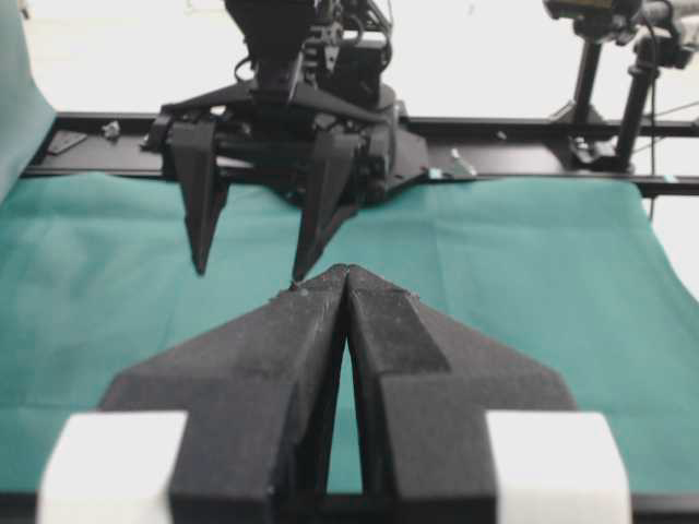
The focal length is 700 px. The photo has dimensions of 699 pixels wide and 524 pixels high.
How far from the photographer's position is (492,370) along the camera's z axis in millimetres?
63

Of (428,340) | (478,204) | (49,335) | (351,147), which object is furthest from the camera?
(478,204)

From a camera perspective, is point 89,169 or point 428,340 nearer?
point 428,340

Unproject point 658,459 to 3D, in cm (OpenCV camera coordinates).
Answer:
(19.7, 12.4, 42.3)

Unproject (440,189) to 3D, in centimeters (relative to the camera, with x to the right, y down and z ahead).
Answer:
(9.6, -6.3, 64.6)

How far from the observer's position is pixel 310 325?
79mm

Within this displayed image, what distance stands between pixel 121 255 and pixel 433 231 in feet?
0.842

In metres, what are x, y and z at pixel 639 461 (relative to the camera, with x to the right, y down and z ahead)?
(0.184, 0.124, 0.422)

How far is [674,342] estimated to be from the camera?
0.497 metres

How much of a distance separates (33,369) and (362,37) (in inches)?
15.66

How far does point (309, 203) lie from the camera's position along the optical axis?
34.7 centimetres

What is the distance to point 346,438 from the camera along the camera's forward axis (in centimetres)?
42.4

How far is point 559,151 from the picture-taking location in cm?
73.7

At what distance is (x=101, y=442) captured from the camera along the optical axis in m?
0.051

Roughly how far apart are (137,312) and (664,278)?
0.409 m

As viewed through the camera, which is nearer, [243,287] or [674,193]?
[243,287]

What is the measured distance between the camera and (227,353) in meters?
0.067

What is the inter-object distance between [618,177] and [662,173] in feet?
0.238

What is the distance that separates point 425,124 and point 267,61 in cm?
43.1

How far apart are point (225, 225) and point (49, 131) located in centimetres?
26.1

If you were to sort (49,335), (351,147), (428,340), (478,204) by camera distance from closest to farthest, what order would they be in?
(428,340)
(351,147)
(49,335)
(478,204)

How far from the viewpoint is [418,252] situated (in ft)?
1.860

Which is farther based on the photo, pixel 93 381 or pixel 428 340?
pixel 93 381
